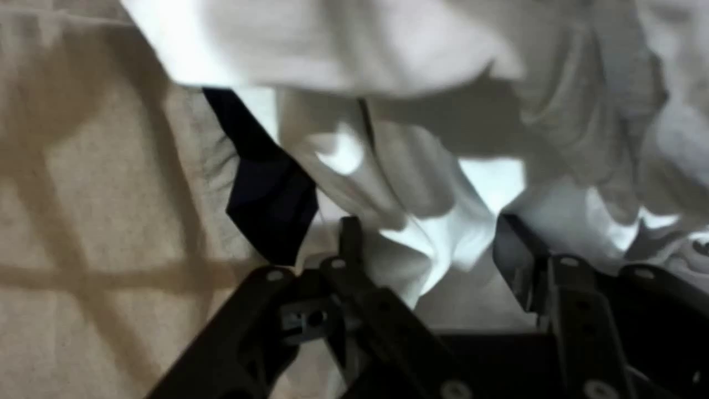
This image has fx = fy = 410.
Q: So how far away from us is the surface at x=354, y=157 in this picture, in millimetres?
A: roughly 146 millimetres
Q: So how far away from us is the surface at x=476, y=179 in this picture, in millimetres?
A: roughly 155 millimetres
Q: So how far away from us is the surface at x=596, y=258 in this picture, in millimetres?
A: roughly 137 millimetres
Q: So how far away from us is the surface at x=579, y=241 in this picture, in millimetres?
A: roughly 140 millimetres
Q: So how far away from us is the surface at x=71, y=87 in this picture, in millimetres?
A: roughly 143 millimetres
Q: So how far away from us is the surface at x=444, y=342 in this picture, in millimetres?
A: roughly 90 millimetres
